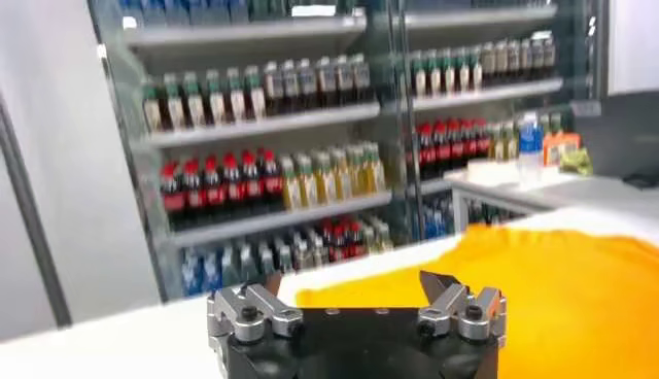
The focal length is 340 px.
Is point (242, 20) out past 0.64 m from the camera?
Yes
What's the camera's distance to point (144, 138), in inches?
44.4 in
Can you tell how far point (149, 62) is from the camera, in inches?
53.7 in
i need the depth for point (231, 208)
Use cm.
126.0 cm
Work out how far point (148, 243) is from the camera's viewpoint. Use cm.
108.9 cm
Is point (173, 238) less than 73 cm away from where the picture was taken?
No
